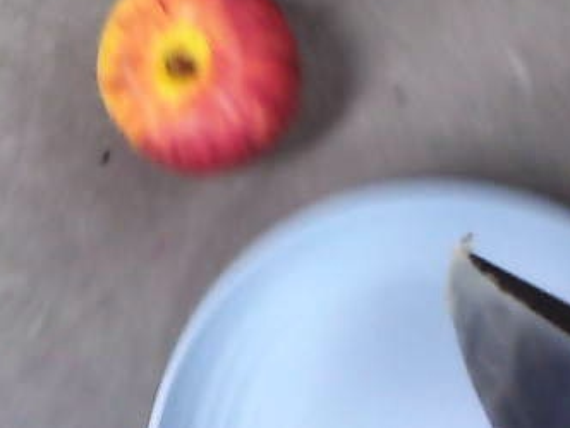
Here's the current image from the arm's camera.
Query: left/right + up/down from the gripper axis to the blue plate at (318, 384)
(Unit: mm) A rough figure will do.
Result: Go 46 millimeters right and 118 millimeters down.
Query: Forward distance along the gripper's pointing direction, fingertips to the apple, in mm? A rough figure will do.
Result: Still 127 millimeters.
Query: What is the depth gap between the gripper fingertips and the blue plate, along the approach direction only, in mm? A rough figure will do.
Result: Around 112 millimeters to go.
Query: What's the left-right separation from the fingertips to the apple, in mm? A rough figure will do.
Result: 3 millimeters right, more or less.
